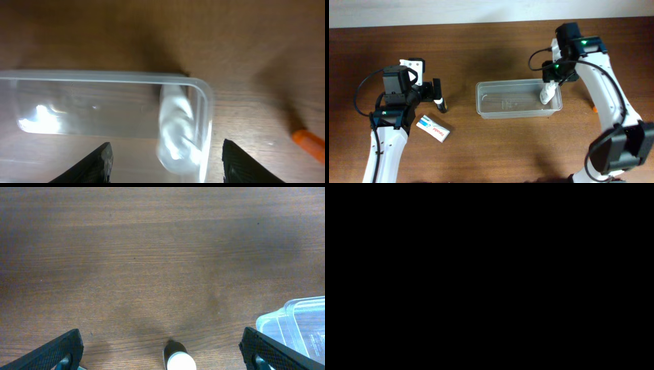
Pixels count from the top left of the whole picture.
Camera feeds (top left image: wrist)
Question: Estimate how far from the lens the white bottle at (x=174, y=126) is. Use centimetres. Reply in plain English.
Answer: The estimated depth of the white bottle at (x=174, y=126) from the camera is 14.1 centimetres.

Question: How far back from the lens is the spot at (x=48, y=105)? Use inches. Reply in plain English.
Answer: The distance between the lens and the spot at (x=48, y=105) is 11.0 inches.

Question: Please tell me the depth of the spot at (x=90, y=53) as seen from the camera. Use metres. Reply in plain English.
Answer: The camera sees the spot at (x=90, y=53) at a depth of 0.254 metres.

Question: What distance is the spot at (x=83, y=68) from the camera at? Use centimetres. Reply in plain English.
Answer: The estimated depth of the spot at (x=83, y=68) from the camera is 26.0 centimetres.

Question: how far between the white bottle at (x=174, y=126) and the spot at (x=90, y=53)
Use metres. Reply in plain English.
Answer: A string stretched from the white bottle at (x=174, y=126) to the spot at (x=90, y=53) would measure 0.186 metres.

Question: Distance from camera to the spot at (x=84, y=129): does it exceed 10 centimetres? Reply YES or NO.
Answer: YES.

